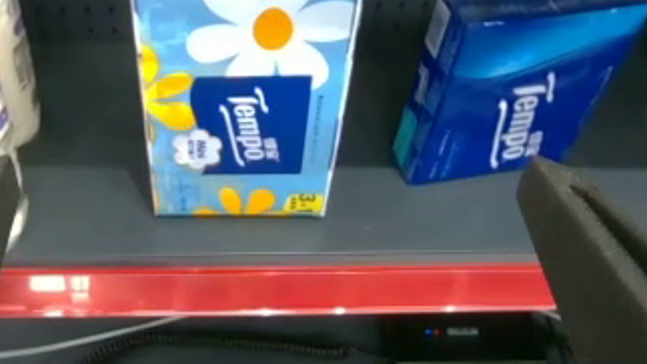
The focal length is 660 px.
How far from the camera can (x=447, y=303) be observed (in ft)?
1.730

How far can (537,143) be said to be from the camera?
1.875 feet

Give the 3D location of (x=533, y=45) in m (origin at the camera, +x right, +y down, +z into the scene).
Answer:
(0.142, -0.094, 0.489)

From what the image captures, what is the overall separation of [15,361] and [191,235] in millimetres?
465

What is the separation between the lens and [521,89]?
0.515 metres

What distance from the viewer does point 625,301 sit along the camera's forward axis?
0.327ft

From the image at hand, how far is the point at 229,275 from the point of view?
19.04 inches

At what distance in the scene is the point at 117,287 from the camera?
472mm

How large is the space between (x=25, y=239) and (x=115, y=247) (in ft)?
0.229

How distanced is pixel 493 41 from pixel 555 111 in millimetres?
107

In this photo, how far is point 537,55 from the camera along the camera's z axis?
496 millimetres

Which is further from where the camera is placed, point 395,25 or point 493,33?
point 395,25

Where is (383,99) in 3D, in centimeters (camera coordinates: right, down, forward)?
(5.3, -7.7, 63.8)

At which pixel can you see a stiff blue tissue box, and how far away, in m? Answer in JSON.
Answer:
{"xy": [247, 81], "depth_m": 0.422}

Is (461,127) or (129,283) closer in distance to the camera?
(129,283)

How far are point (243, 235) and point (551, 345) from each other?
56.8 centimetres

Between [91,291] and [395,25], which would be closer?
[91,291]

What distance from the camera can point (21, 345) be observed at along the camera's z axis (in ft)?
2.648
